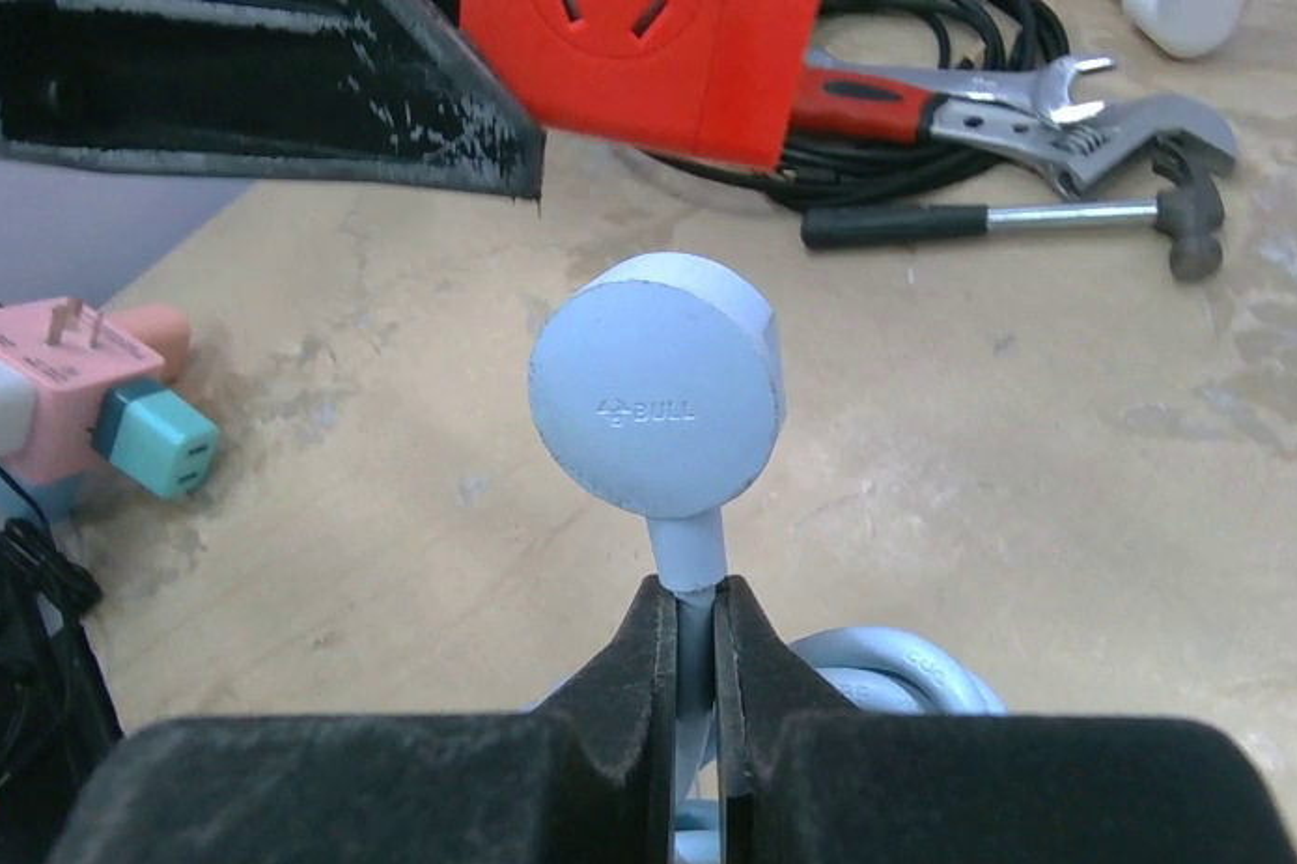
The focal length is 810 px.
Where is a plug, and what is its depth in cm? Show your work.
Pixel: (157, 439)
Edges: (129, 477), (180, 399)
Apparent size = √((180 - 129)² + (477 - 399)²) = 93 px
Real size ≈ 4.5 cm
Distance = focal length × real size / apparent size = 810 × 4.5 / 93 = 39.2 cm
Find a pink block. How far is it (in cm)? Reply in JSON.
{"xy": [69, 368], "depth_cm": 36.7}
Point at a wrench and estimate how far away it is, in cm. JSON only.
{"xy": [1032, 92], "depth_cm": 35.3}
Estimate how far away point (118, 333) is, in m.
0.40
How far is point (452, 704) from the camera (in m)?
0.31
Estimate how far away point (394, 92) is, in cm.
12.8
